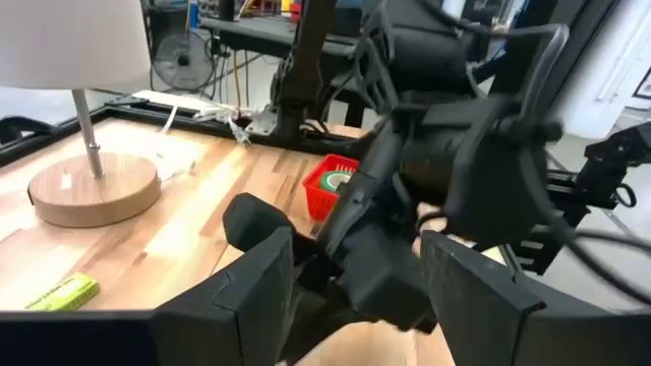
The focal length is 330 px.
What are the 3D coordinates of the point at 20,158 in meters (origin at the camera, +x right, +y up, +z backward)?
(-0.510, 0.048, -0.541)

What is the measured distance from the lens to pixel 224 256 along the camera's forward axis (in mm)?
418

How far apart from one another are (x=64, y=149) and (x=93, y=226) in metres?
0.261

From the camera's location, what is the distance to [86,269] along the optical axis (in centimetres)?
36.9

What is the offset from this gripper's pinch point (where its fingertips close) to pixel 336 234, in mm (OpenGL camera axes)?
(-5, -13, -112)

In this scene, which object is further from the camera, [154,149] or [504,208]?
[154,149]

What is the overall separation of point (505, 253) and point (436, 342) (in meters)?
0.203

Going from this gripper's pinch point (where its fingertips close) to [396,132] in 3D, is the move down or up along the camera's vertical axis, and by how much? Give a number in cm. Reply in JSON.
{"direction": "up", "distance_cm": 5.8}

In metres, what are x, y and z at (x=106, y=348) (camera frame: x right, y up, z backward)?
(-0.025, -0.018, -0.036)

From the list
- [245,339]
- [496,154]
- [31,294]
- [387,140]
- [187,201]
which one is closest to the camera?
[245,339]

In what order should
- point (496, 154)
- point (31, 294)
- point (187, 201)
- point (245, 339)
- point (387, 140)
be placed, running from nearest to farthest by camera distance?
point (245, 339) < point (496, 154) < point (387, 140) < point (31, 294) < point (187, 201)

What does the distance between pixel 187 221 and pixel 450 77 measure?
38.4 cm

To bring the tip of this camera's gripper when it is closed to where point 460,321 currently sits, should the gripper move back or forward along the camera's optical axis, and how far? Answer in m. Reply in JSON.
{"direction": "back", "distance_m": 0.029}

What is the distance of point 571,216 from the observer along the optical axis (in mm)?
691

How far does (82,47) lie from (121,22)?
0.151ft

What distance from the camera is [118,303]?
339 mm

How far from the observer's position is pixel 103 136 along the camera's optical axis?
2.019 feet

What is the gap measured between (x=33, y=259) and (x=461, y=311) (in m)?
0.472

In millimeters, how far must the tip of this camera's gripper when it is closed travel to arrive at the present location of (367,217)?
110

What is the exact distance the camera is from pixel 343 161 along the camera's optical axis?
52.7 centimetres

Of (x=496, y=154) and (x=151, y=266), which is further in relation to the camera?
(x=151, y=266)

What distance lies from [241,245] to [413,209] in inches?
4.64

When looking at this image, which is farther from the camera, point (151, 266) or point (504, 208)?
point (151, 266)

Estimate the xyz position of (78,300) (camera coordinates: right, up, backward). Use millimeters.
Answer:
(-251, -115, -328)

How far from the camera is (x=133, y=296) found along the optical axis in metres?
0.349

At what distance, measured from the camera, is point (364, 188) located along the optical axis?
0.229 metres

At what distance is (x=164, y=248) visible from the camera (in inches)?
16.27
